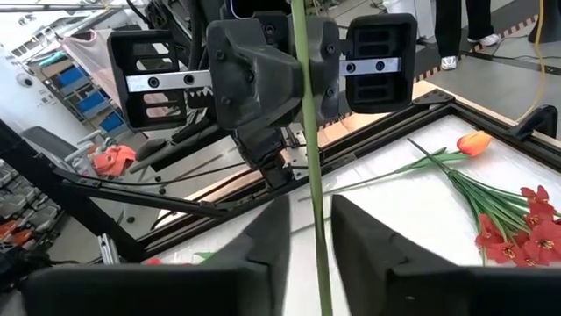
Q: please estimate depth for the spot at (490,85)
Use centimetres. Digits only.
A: 207.4
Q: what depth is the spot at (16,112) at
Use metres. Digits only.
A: 3.272
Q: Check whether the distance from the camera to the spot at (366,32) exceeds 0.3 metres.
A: no
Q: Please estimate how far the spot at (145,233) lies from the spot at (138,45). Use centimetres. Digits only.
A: 62.9
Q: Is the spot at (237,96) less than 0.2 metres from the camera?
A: yes
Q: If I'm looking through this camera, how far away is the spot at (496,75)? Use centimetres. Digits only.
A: 213.8
